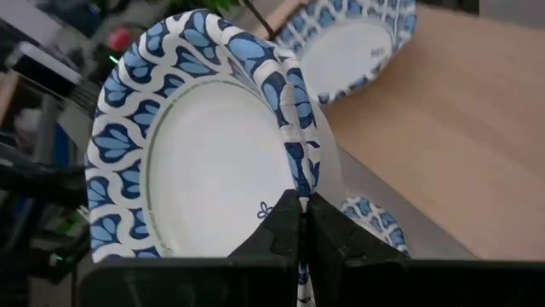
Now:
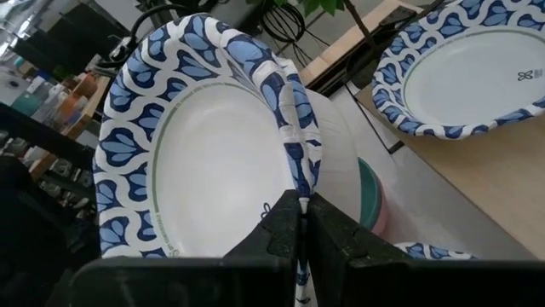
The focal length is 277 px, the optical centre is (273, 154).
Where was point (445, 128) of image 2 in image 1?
[319, 95]
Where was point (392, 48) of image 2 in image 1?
[283, 38]
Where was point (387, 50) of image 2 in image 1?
[279, 41]
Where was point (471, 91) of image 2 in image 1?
[342, 68]
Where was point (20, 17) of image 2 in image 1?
out of view
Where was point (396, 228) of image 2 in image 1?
hidden
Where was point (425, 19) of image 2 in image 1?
[305, 12]
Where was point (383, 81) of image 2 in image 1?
hidden
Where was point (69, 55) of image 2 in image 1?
out of view
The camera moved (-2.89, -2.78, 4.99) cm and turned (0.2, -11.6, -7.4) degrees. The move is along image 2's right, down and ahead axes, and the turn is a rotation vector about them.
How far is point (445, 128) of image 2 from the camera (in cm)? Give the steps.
Same point in image 1: (319, 95)
Lens distortion: small
With the camera's turn undone = (319, 95) rotated by (-0.2, 11.6, 7.4) degrees = (387, 103)
Disparity in x = 387 - 445 = -58 px
Pixels from centre = 387 - 273 = 114 px
Depth = (focal length × move right - pixels from centre × move ahead) / disparity = (277 × (-2.89) - 114 × 4.99) / (-58) = (-800.53 - 568.86) / (-58) = -1369.39 / (-58) = 23.6 cm
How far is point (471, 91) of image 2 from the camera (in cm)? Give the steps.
Same point in image 1: (342, 68)
Lens distortion: small
With the camera's turn undone = (342, 68) rotated by (-0.2, 11.6, 7.4) degrees = (417, 76)
Disparity in x = 417 - 471 = -54 px
Pixels from centre = 417 - 273 = 144 px
Depth = (focal length × move right - pixels from centre × move ahead) / disparity = (277 × (-2.89) - 144 × 4.99) / (-54) = (-800.53 - 718.56) / (-54) = -1519.09 / (-54) = 28.1 cm
